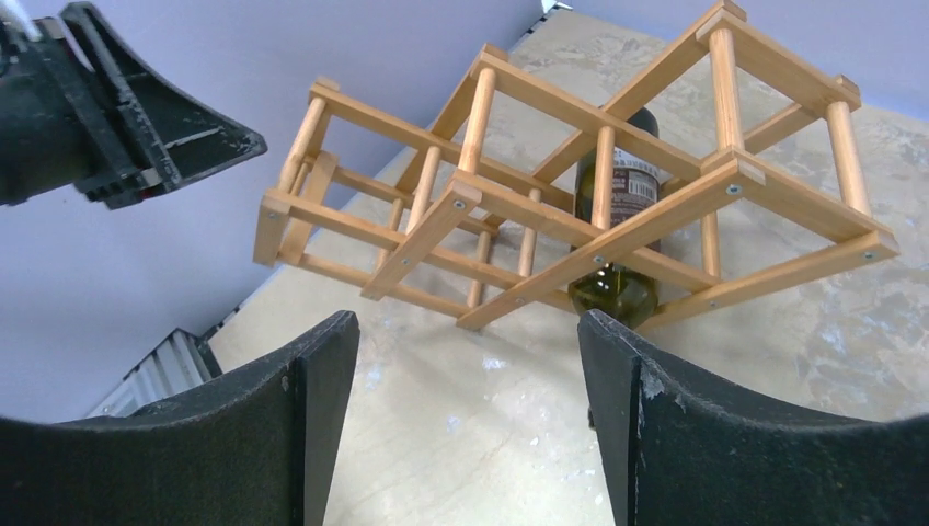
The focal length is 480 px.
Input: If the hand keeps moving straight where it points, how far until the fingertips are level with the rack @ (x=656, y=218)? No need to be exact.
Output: ~11 centimeters.
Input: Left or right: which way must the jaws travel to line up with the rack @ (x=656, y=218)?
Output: Right.
